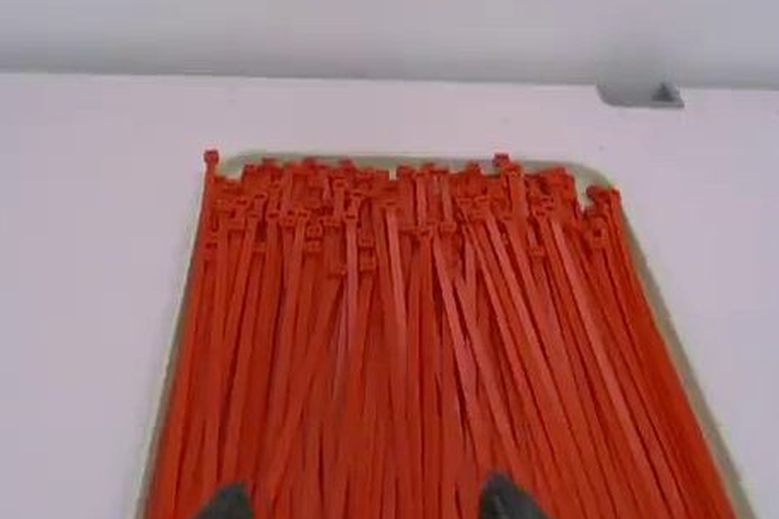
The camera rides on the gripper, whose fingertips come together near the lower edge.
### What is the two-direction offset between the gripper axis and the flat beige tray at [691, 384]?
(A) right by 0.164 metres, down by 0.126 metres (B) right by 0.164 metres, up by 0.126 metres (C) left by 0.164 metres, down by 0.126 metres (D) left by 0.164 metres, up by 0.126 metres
A

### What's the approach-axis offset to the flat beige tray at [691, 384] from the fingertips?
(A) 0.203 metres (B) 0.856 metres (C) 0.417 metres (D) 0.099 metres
A

